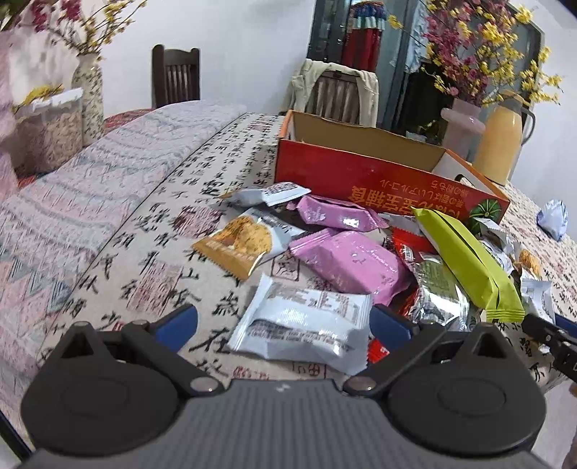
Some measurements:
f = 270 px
Depth reading at point 134,193? I need it in meters.
Answer:
0.252 metres.
Using depth, how far is point 176,367 from point 291,16? I need it in meters.
Answer:
2.185 metres.
How far does the camera sit from point 137,400? I need it in meters.
Answer:
0.047 metres.
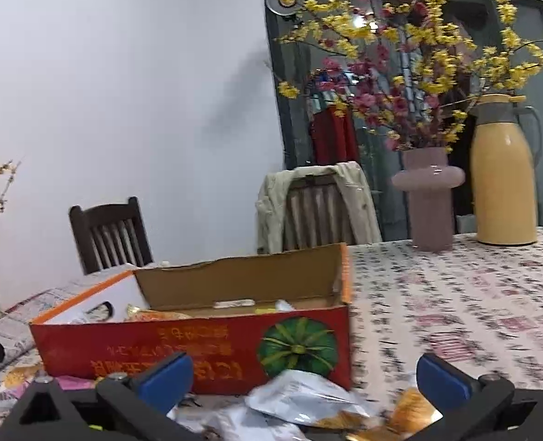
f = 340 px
Depth reading at point 85,328? I need it in meters.
Answer:
0.261 metres.
Using depth, how far is point 153,25 from point 220,223? I need it in meters.
Answer:
1.289 metres.
How far does the camera sit from point 220,223? I need it in meters.
Answer:
2.062 metres.
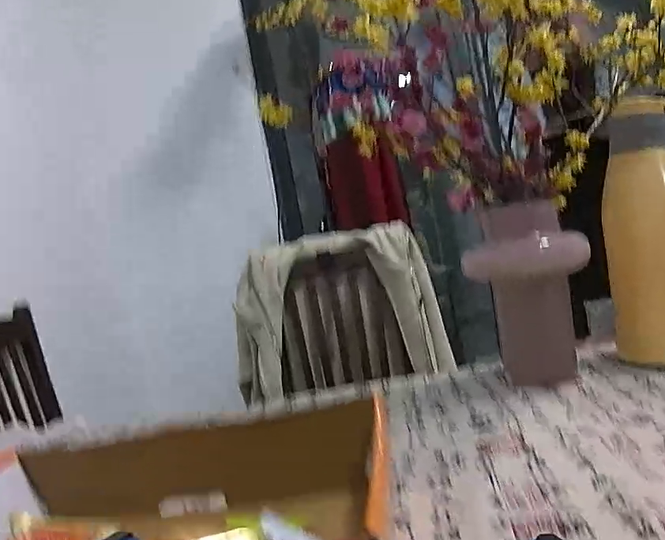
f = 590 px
Depth reading at point 32,403? I need it in meters.
Answer:
1.217 metres.
Using depth, how far is point 180,380 from point 32,403? I need it in meters.
Answer:
0.780 metres.
How far does the camera sit from point 355,59? I need it in meters.
Answer:
0.686 metres.
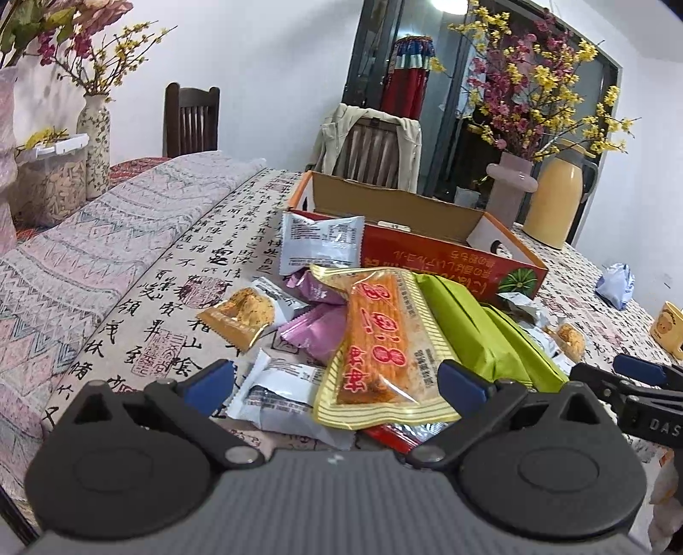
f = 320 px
Depth reading at point 364,39? I need it in meters.
Answer:
1.680 metres.
Using depth, how far is point 364,39 from point 605,220? I need it in meters.
Answer:
2.598 metres.
How far does the camera sit from point 471,181? I need it in meters.
Answer:
3.505 metres.
